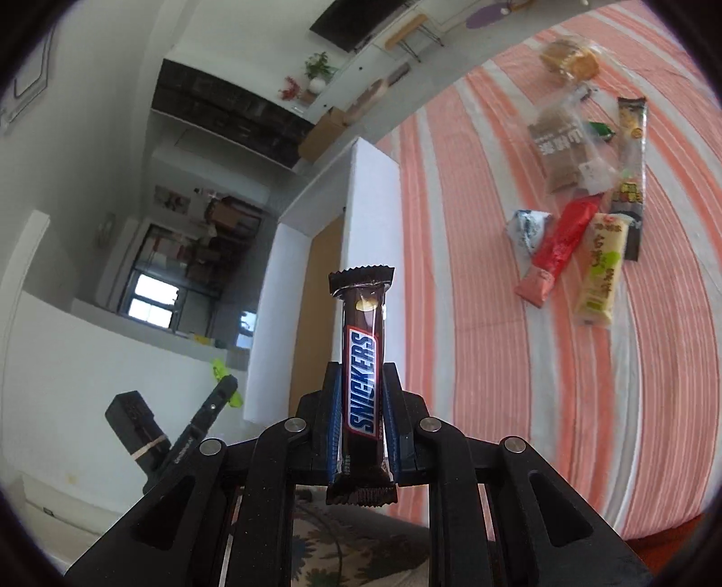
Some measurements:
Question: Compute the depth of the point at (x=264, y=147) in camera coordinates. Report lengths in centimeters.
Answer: Approximately 304.8 centimeters

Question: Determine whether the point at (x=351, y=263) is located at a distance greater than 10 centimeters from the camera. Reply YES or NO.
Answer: YES

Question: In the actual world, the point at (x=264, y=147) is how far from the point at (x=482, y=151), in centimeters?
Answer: Approximately 350.0 centimeters

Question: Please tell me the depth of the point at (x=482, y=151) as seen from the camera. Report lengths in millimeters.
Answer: Approximately 322 millimeters

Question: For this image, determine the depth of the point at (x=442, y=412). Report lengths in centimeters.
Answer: Approximately 26.4 centimeters

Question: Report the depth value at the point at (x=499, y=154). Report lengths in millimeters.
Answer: Approximately 297 millimeters

